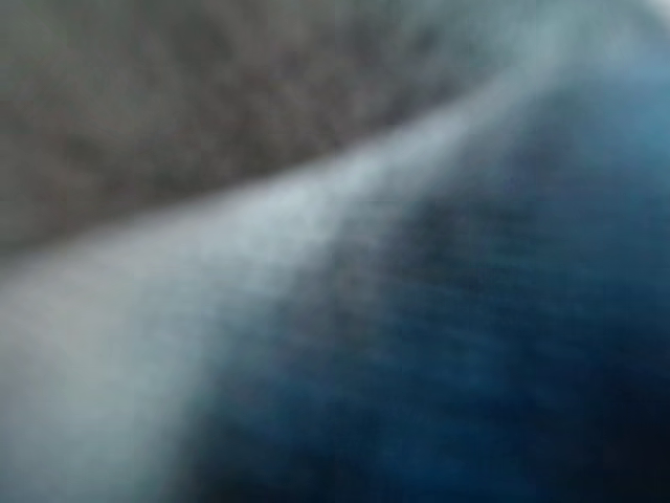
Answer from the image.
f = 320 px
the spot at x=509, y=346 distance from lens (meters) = 0.035
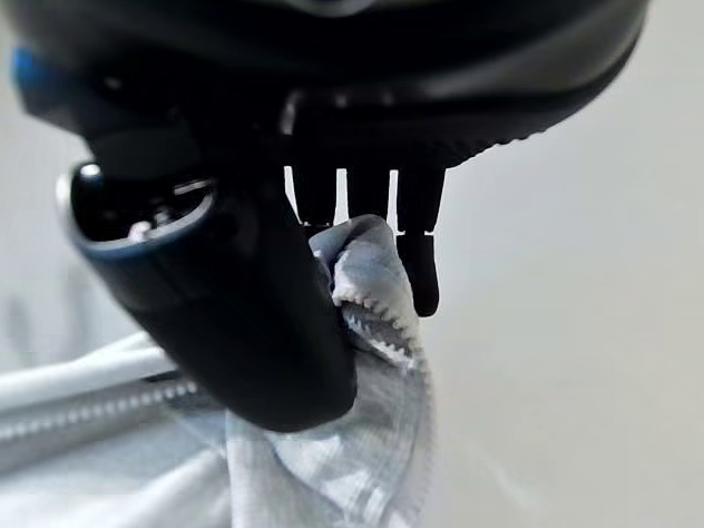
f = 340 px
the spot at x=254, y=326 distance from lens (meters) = 0.064
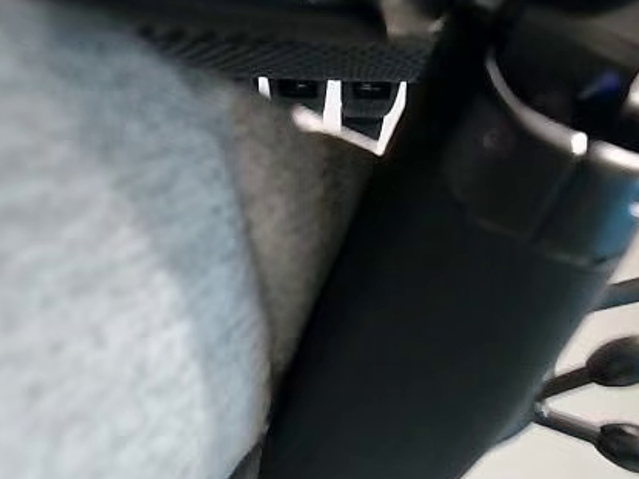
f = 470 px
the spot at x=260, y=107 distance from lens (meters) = 0.073
